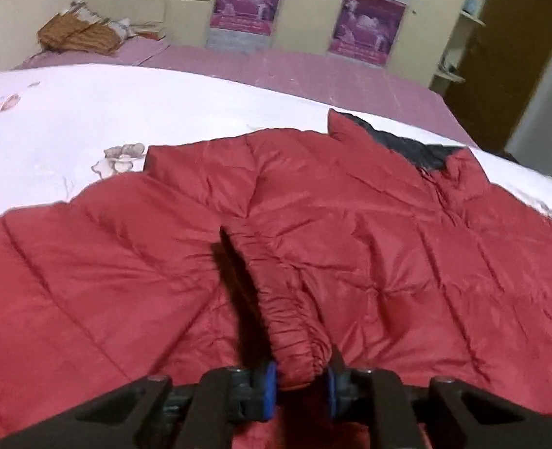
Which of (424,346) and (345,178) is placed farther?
(345,178)

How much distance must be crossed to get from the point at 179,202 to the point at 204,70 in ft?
4.33

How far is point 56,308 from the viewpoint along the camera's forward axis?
129mm

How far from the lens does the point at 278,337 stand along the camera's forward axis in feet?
0.40

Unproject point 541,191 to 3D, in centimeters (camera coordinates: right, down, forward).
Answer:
(38.5, -6.2, 42.8)

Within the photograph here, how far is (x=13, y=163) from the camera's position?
0.22 metres

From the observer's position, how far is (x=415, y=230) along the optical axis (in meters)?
0.20

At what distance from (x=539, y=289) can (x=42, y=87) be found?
50.5 cm

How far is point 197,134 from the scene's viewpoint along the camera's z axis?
0.959 ft

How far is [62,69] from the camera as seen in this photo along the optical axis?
364mm

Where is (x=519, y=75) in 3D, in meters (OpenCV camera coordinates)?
(2.033, -1.365, 2.415)

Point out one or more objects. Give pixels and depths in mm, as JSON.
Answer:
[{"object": "gathered cuff", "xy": [292, 328], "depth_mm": 124}, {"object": "red quilted jacket", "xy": [408, 255], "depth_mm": 180}]

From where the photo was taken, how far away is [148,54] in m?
1.45

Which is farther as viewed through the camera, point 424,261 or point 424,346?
point 424,261

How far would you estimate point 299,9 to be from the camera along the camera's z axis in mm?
1949

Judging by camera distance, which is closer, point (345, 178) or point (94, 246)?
point (94, 246)

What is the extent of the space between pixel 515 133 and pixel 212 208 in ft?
11.59

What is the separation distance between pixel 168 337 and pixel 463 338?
0.431ft
